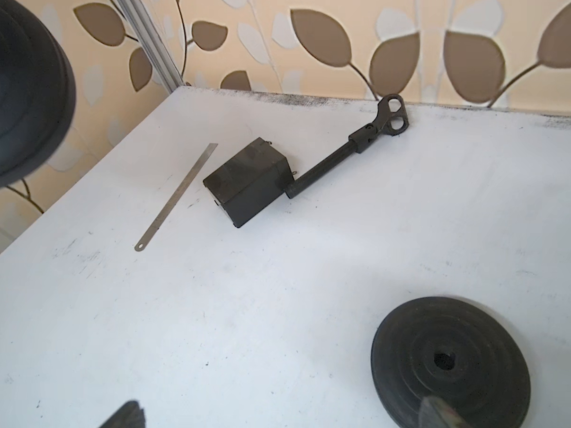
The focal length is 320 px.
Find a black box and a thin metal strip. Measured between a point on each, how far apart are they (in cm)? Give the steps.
Black box: at (252, 178), depth ≈ 40.2 cm
Thin metal strip: at (208, 152), depth ≈ 55.4 cm
Offset in the image plane ≈ 11.2 cm
Depth offset = 55.4 - 40.2 = 15.2 cm
Distance = sqrt(offset in the image plane^2 + depth offset^2) = sqrt(11.2^2 + 15.2^2) = 18.9 cm
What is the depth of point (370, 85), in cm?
49.9
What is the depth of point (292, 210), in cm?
41.1
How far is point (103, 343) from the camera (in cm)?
38.3
